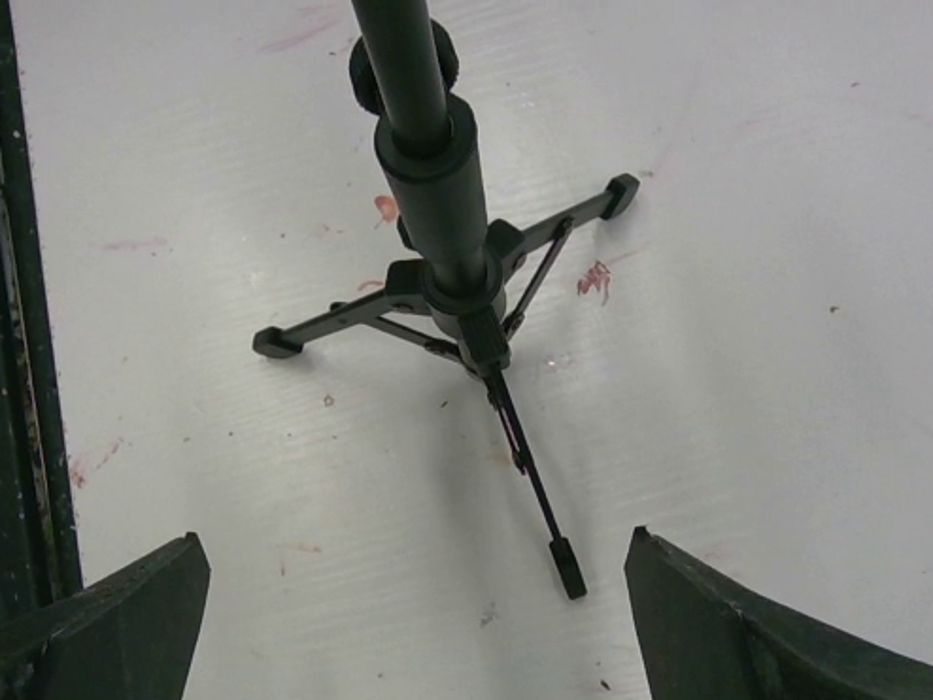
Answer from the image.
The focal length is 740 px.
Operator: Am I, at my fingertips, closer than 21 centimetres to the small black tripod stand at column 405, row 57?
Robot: yes
